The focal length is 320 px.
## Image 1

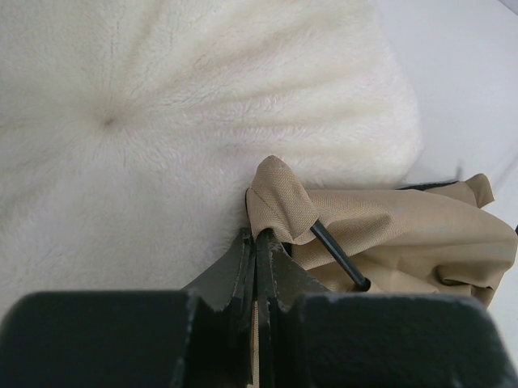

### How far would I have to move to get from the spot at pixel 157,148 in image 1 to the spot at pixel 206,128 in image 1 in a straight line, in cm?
About 3.1 centimetres.

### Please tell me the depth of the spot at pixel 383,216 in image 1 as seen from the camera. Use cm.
19.0 centimetres, roughly.

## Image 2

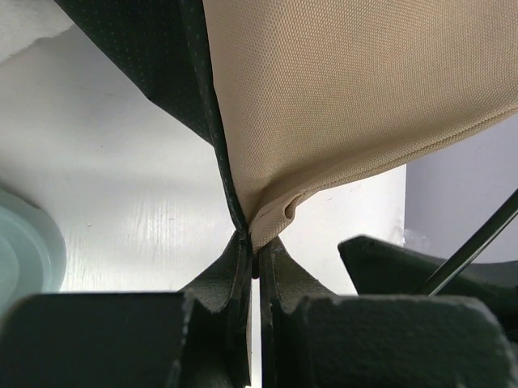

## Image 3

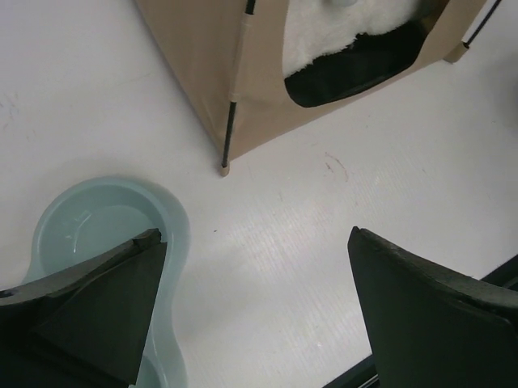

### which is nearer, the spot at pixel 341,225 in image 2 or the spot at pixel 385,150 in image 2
The spot at pixel 385,150 in image 2 is closer to the camera.

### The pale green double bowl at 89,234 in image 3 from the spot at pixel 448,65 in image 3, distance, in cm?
It's about 55.6 centimetres.

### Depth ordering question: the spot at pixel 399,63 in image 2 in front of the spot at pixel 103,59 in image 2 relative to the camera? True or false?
true

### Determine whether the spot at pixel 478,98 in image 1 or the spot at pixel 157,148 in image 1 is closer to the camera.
The spot at pixel 157,148 in image 1.

